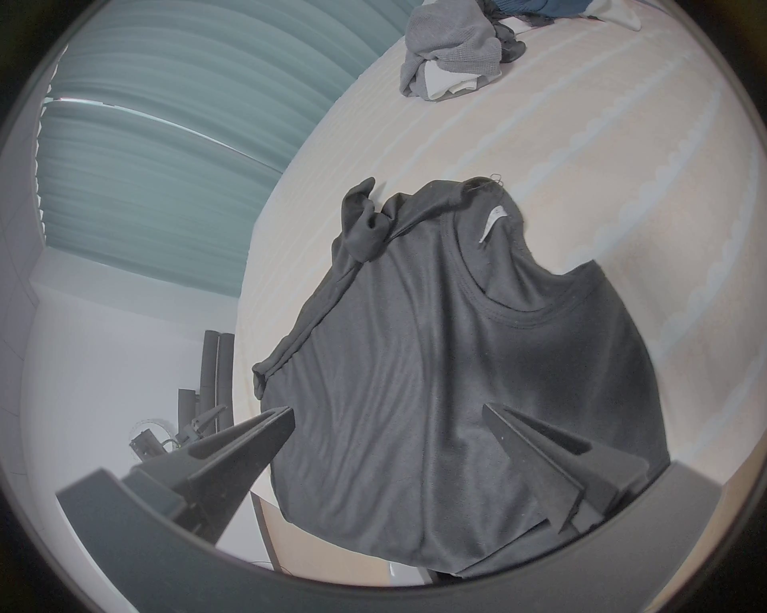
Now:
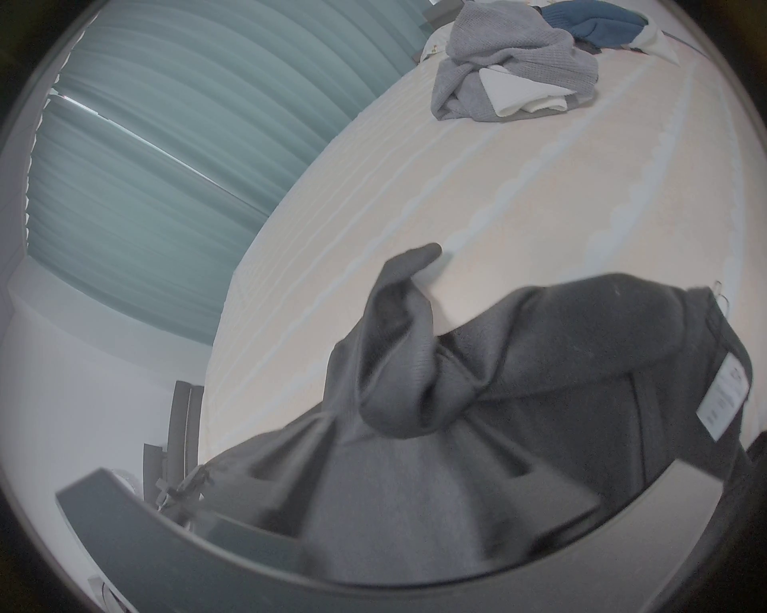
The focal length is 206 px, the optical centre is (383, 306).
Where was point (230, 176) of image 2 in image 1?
[244, 140]
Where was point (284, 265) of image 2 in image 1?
[302, 208]
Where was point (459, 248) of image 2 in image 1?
[392, 183]
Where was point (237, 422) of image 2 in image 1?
[270, 320]
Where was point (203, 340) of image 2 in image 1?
[228, 293]
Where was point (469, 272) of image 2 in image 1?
[392, 194]
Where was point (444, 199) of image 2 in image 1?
[392, 158]
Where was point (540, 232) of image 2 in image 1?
[425, 171]
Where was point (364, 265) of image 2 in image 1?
hidden
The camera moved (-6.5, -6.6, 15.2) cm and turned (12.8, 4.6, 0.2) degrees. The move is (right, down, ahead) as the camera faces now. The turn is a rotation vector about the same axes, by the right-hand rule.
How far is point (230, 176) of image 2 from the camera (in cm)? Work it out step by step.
In image 1: (244, 140)
Lens distortion: too large to triangulate
Depth by eye ≈ 92.7 cm
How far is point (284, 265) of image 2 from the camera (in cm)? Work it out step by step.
In image 1: (302, 208)
Lens distortion: too large to triangulate
Depth by eye ≈ 38.3 cm
